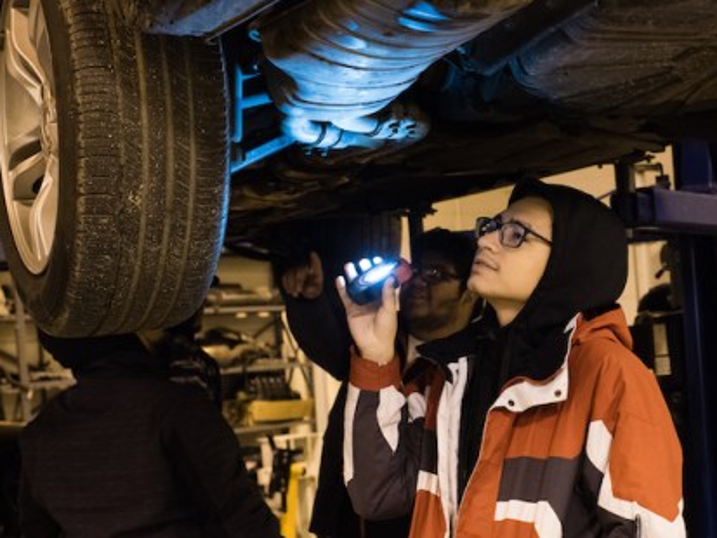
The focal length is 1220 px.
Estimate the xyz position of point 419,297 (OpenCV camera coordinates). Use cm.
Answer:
(15, 7, 287)

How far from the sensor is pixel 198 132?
71.7 inches

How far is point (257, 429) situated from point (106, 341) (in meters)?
5.10

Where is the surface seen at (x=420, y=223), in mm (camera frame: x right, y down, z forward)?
(188, -137, 3627)

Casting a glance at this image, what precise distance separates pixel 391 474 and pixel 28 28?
1.04 metres

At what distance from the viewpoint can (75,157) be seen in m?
1.76

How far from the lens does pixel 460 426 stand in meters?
2.12

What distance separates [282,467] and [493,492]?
18.2 feet

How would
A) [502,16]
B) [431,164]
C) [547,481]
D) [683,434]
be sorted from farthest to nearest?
[683,434] → [431,164] → [547,481] → [502,16]

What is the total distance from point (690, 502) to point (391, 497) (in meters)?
1.84

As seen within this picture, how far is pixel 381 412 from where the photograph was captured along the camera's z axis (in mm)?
2332

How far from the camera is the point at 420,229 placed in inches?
142

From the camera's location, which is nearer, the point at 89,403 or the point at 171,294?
the point at 171,294

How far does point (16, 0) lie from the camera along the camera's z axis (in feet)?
6.66

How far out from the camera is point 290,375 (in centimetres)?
827

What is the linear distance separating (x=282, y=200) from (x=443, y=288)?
0.48 metres

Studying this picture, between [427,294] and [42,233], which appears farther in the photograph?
[427,294]

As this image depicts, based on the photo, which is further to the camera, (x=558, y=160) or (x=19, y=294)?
(x=558, y=160)

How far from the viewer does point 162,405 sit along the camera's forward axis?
2797 mm

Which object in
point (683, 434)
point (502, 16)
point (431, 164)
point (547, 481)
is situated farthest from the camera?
point (683, 434)

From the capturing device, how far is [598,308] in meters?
2.10

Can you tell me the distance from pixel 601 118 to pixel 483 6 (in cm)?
78

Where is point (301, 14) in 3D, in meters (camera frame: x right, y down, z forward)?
(-0.07, -0.33, 1.62)
